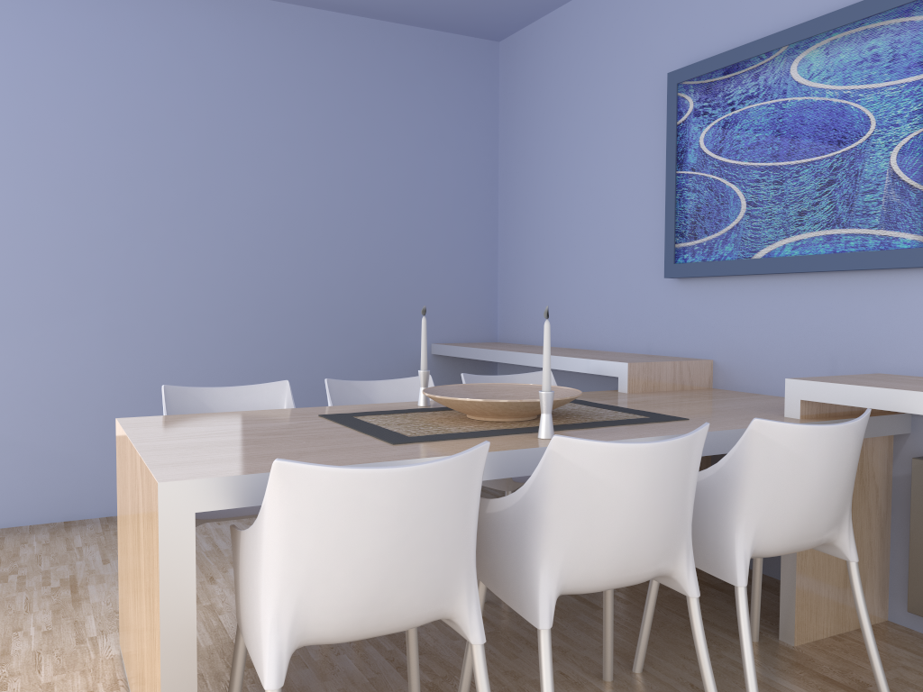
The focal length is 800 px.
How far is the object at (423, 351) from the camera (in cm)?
276.4
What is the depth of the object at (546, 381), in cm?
209.2
